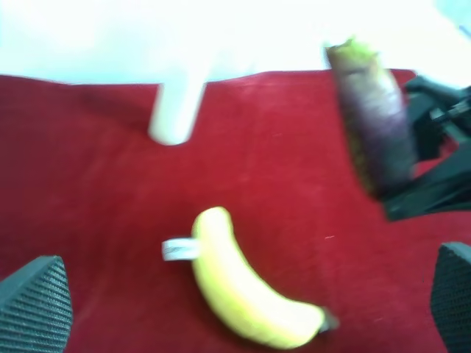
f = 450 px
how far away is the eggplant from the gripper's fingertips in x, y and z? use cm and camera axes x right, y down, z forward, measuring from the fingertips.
(8.4, -7.9, 17.7)
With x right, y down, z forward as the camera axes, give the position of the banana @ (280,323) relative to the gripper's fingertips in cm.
(3.7, 11.2, 31.1)
